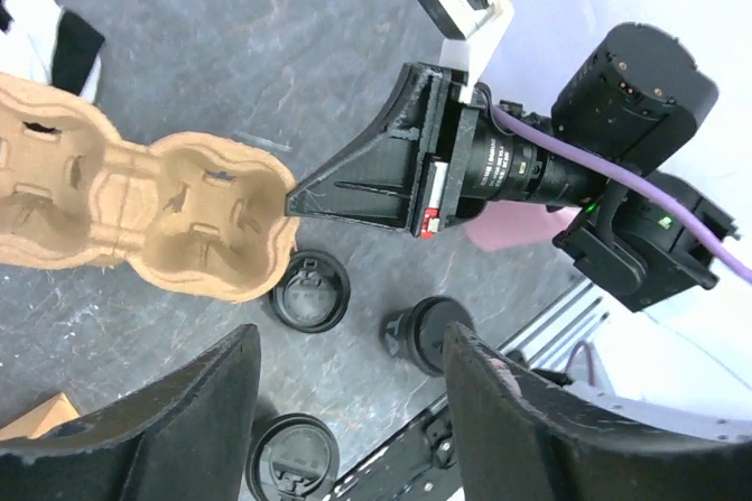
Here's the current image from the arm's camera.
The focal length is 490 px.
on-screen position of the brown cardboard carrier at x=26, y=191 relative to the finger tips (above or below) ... Above.
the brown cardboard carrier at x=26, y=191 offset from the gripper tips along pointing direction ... 14.1cm.
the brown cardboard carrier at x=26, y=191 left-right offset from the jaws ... Left: 19.6cm.
